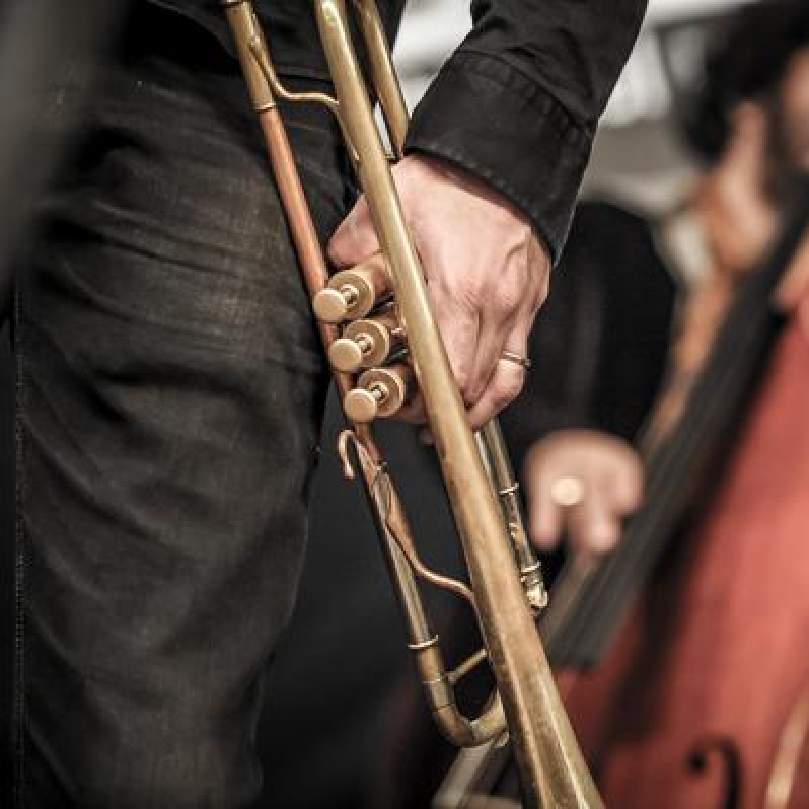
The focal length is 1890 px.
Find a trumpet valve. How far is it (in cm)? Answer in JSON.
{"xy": [353, 292], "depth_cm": 82.8}
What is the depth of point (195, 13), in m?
0.841
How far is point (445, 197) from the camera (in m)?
0.847
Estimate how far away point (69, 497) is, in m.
0.827
